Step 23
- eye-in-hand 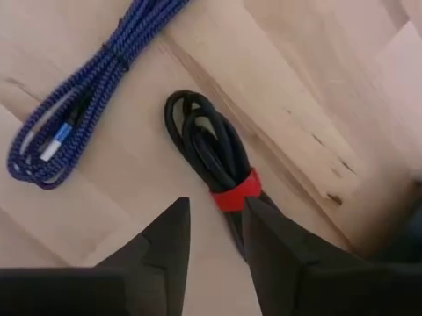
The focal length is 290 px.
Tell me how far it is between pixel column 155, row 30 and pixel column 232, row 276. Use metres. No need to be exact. 0.17 metres
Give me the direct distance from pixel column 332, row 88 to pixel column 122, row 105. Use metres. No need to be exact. 0.14 metres
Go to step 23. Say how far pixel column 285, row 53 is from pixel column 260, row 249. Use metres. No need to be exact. 0.14 metres
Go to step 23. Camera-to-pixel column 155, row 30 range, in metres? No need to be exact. 0.15 metres
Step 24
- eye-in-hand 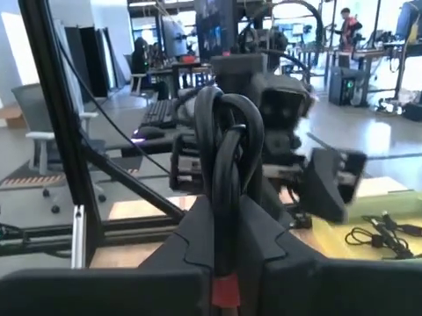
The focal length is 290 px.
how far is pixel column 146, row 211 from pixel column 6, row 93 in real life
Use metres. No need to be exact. 5.54 metres
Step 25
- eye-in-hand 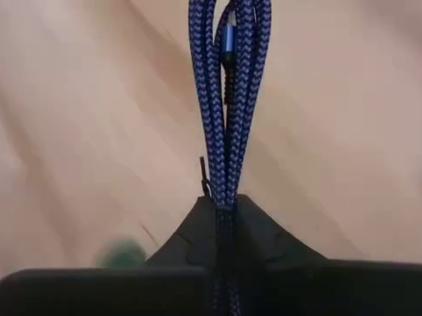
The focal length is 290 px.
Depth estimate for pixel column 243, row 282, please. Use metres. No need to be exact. 0.08 metres
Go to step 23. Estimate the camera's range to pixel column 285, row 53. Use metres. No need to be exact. 0.19 metres
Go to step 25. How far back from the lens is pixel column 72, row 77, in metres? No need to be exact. 0.21 metres
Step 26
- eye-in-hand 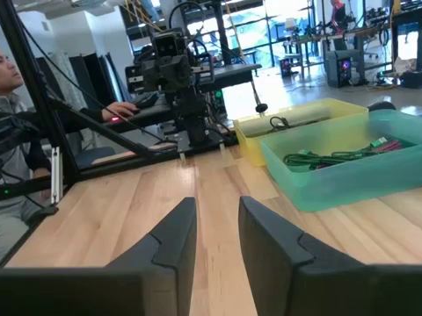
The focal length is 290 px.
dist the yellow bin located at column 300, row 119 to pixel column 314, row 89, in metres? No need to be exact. 4.70 metres
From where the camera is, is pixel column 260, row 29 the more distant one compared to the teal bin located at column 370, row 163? yes
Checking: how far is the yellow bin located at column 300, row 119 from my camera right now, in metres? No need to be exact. 0.76 metres
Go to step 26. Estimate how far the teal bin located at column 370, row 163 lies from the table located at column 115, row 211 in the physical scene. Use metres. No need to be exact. 0.44 metres
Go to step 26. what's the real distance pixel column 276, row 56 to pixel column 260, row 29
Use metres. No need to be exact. 0.50 metres
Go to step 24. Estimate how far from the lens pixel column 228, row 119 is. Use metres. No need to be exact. 0.10 metres
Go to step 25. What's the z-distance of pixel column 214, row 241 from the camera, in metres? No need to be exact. 0.07 metres
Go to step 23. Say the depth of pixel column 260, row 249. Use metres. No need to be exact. 0.09 metres
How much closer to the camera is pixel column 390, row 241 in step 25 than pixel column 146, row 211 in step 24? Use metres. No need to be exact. 0.55 metres
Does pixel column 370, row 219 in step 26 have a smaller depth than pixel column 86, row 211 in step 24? yes
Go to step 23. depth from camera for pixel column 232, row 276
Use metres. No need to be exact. 0.20 metres
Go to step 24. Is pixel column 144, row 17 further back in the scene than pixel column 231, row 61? yes
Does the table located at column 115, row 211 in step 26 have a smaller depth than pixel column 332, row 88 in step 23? no
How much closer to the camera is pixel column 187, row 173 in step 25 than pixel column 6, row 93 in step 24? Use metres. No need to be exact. 4.63 metres
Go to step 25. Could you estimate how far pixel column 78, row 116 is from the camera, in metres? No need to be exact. 0.20 metres
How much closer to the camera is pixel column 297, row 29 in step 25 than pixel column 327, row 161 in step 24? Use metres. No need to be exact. 0.07 metres
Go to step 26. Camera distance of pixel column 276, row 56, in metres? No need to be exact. 4.70 metres
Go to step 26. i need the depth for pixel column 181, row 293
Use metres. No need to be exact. 0.06 metres
